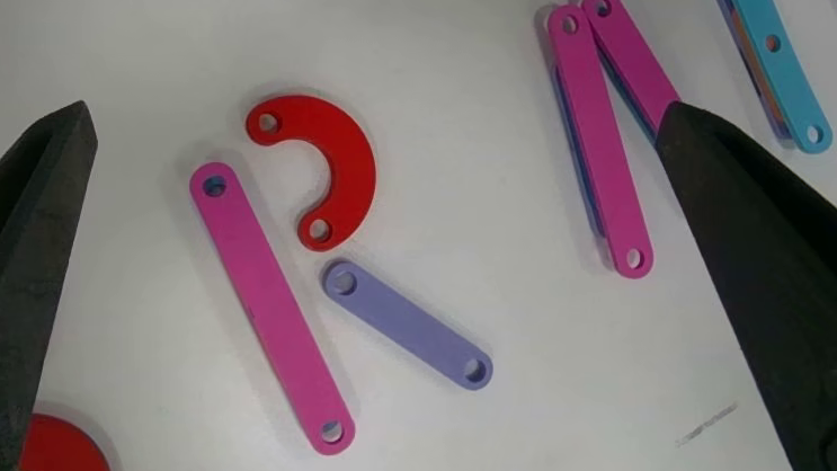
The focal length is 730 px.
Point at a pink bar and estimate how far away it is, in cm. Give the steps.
Position in the image: (220, 197)
Edges: (203, 165), (340, 452)
Size in pixels = sqrt((340 - 203)**2 + (452 - 165)**2) = 318 px
True size ~ 13.1 cm
Distance from the camera = focal length * true size / size in pixels = 730 * 13.1 / 318 = 30.1 cm
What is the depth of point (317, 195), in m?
0.32
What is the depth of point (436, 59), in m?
0.33
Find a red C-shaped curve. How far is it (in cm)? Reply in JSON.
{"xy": [304, 118], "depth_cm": 31.2}
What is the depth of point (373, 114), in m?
0.32
